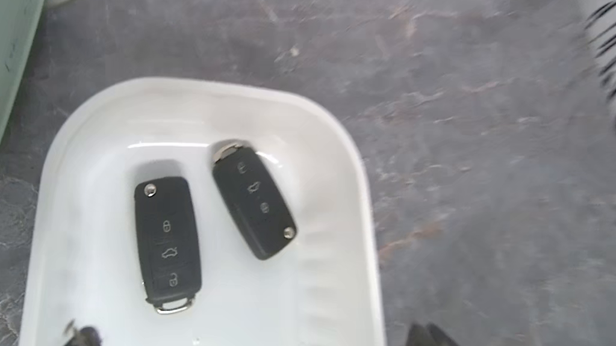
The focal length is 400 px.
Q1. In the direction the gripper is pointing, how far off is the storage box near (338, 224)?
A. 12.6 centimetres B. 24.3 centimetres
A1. A.

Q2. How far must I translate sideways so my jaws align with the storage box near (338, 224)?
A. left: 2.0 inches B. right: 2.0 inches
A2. B.

